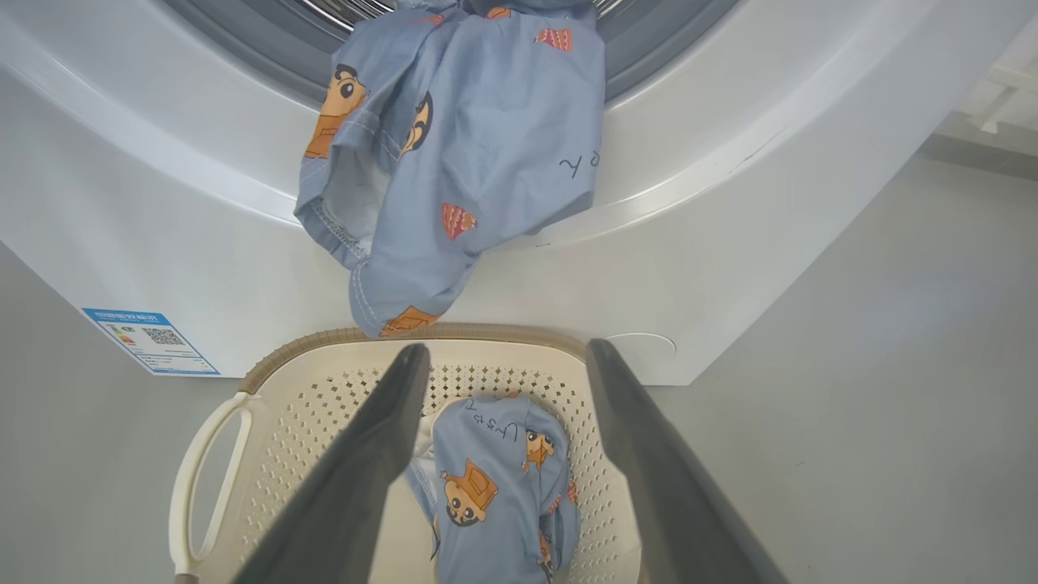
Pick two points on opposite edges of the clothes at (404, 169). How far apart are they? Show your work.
True span ≈ 13.6 cm
Opposite edges: (300, 169), (597, 169)
Span in pixels = 597 - 300 = 297 px
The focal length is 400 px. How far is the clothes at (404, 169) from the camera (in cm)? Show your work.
Depth = focal length × true span / span in pixels = 400 × 13.6 / 297 = 18.3 cm
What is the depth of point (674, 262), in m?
0.278
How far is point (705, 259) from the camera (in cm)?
27.6
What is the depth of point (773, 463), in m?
0.420
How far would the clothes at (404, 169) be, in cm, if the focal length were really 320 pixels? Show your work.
Depth = focal length × true span / span in pixels = 320 × 13.6 / 297 = 14.7 cm
